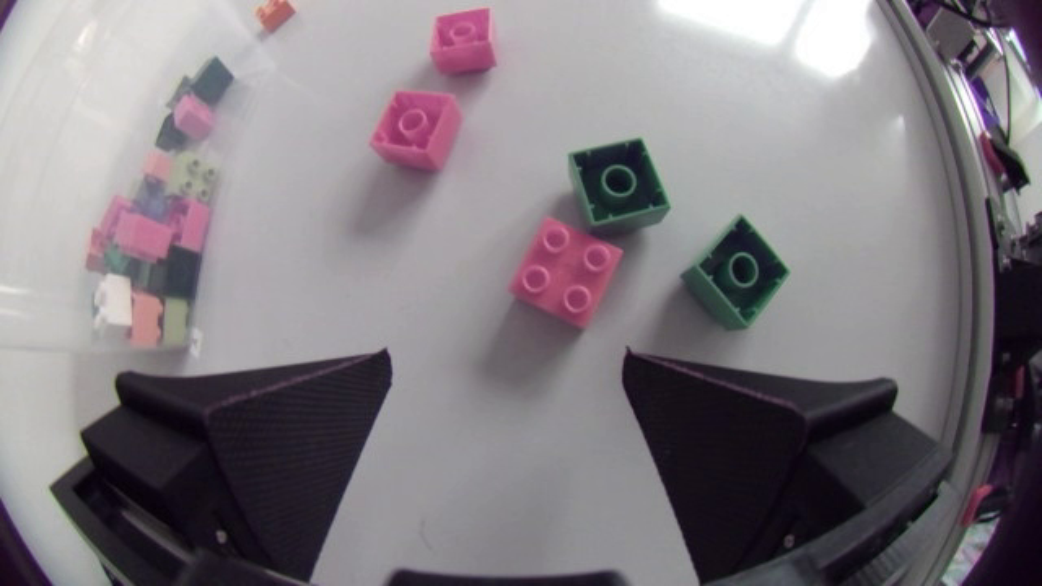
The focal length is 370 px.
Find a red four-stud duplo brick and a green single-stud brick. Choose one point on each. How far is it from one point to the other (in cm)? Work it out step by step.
Red four-stud duplo brick: pixel (569, 272), depth ≈ 12.9 cm
Green single-stud brick: pixel (619, 181), depth ≈ 13.8 cm
Difference across the image ≈ 4.2 cm
Depth difference = 13.8 − 12.9 = 0.9 cm
Straight-line distance = √(difference across the image² + depth difference²) = √(4.2² + 0.9²) = 4.3 cm
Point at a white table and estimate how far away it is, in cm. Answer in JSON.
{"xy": [489, 472], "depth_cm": 13.6}
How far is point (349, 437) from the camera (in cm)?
8.5
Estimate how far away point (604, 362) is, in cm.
13.9
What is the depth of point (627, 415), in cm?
13.3
